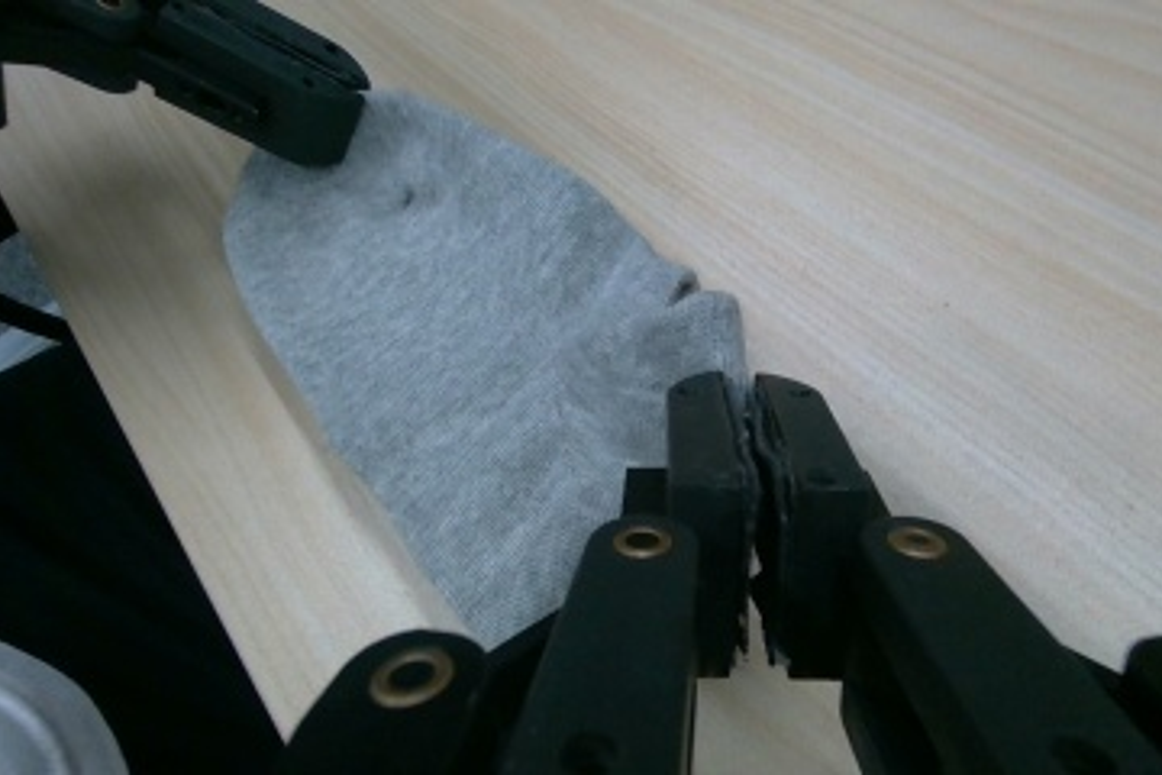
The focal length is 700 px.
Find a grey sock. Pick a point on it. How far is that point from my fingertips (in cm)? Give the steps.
Where the fingertips would meet: pixel (732, 428), depth: about 11.2 cm
Grey sock: pixel (485, 330), depth: about 17.0 cm
Ahead = object depth - fingertip depth = 17.0 - 11.2 = 5.8 cm
Right of the fingertips: about -5.5 cm
Down from the fingertips: about -2.0 cm
Straight-line distance = sqrt(ahead^2 + right^2 + down^2) = sqrt(5.8^2 + (-5.5)^2 + (-2.0)^2) = 8.2 cm
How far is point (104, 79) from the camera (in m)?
0.15
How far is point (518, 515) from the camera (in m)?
0.14
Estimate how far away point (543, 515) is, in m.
0.14
